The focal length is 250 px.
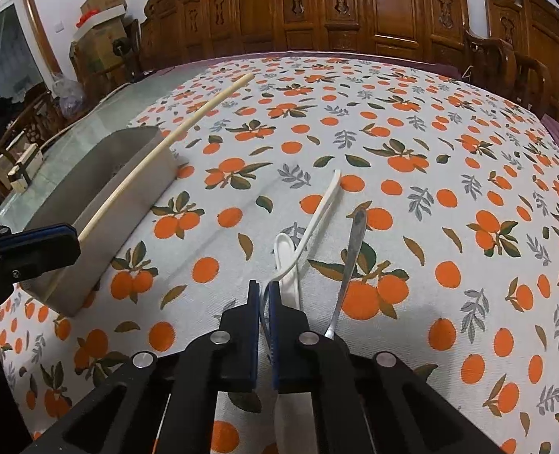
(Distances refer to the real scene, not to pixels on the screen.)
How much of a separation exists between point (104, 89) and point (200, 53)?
78.2cm

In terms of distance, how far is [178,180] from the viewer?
9.56 inches

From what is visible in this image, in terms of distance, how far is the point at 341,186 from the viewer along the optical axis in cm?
20.1

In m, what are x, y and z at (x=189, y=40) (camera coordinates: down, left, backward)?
(-1.221, 0.559, -1.191)

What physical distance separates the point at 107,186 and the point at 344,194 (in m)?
0.197

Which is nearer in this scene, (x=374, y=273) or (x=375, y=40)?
(x=374, y=273)

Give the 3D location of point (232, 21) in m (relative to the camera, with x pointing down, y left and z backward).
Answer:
(-1.161, 0.240, -1.022)

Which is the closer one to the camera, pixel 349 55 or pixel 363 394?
pixel 363 394

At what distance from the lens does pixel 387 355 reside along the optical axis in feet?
0.222

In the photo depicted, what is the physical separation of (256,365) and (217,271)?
0.341 feet

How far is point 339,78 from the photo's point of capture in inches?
14.63

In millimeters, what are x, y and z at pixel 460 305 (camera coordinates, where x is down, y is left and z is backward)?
(50, -119, -123)

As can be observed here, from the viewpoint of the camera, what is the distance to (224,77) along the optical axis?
1.532 ft

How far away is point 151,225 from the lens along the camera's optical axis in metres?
0.206

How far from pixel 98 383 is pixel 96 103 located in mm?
1953

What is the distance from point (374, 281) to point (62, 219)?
332 millimetres

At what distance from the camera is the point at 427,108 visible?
27.8cm

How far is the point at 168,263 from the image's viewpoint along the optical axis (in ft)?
0.581

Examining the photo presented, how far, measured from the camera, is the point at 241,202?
0.678ft

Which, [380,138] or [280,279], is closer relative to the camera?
[280,279]

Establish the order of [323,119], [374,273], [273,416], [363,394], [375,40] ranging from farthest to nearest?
[375,40] > [323,119] > [374,273] > [273,416] > [363,394]

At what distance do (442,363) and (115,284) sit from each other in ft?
0.802

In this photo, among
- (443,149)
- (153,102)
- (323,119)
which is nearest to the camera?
(443,149)
